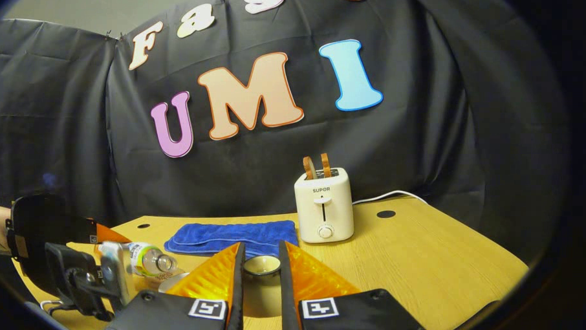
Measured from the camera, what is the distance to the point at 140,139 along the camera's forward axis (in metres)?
0.835

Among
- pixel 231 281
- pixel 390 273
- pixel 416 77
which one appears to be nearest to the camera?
pixel 231 281

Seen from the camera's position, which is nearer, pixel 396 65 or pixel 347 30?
pixel 396 65

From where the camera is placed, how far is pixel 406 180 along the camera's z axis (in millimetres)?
633

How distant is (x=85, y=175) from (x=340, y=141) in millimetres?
1278

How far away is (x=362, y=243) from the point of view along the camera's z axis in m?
0.418

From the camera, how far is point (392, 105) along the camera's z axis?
2.003ft

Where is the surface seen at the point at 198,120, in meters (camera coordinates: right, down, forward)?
(-0.397, -0.212, 0.788)

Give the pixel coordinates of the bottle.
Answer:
[143, 259]

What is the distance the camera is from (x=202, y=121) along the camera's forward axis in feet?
2.576

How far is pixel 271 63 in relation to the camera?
0.725 m

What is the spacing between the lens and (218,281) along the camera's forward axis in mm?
87

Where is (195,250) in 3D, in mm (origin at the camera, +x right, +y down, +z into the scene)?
(-233, 245, 431)

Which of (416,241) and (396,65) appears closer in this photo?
(416,241)

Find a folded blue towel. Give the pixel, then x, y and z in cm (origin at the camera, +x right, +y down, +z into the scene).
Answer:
[233, 235], at (-14.0, 20.1, 47.0)

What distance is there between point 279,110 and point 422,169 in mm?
569

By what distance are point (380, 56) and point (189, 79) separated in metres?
0.821

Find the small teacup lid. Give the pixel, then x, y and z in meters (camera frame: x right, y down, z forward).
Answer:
(262,266), at (-0.017, 0.076, 0.119)

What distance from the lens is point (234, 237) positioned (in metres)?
0.464

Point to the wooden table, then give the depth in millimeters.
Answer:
[417, 264], 278 millimeters

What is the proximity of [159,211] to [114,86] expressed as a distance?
36.75 inches

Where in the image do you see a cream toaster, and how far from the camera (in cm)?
[323, 204], 43.7 cm
